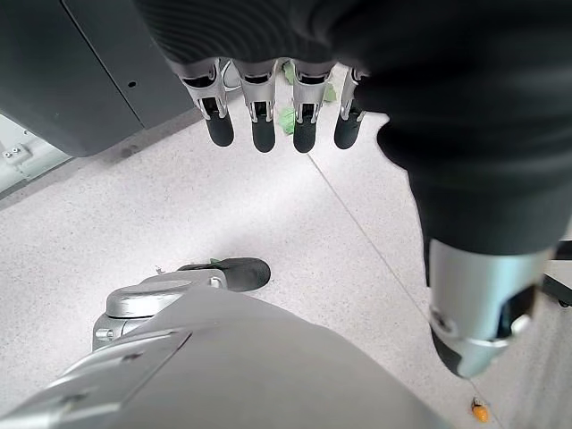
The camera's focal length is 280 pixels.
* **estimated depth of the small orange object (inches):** 24
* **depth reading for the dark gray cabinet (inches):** 14
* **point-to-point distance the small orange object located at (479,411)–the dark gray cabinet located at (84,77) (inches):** 36
